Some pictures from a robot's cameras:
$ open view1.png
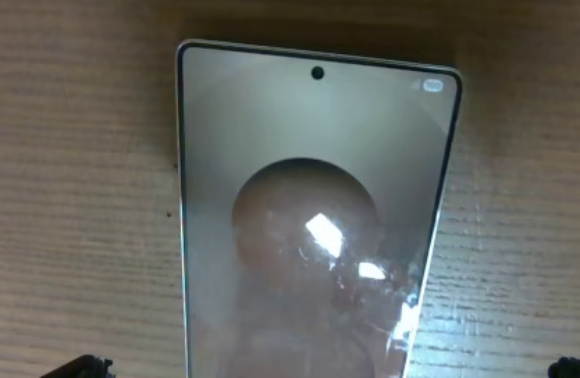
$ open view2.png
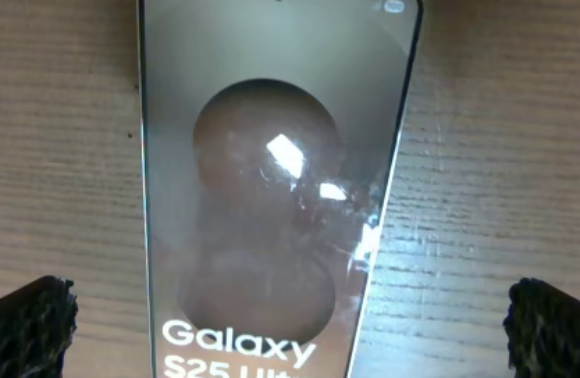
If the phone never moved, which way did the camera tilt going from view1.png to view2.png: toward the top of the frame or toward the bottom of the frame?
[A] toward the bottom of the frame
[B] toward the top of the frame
[A] toward the bottom of the frame
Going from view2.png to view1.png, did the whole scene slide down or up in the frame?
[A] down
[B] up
[A] down
